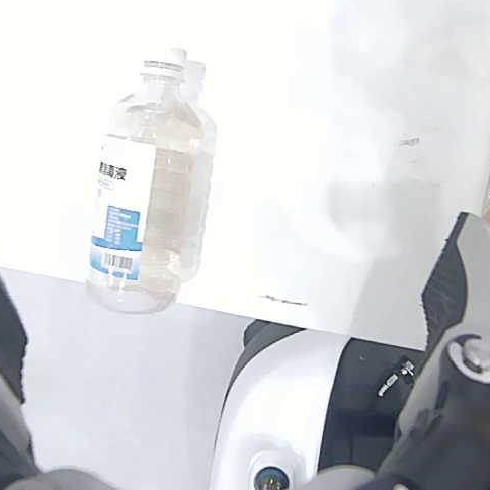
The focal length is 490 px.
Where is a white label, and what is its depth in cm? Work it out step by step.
Position in the image: (124, 161)
Opposite edges: (111, 275), (130, 141)
Apparent span = √((130 - 111)² + (275 - 141)²) = 135 px
Physical span ≈ 8.9 cm
Distance = focal length × physical span / apparent span = 490 × 8.9 / 135 = 32.3 cm
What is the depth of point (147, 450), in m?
1.034
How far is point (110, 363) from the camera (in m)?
1.028
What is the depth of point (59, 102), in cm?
38.1
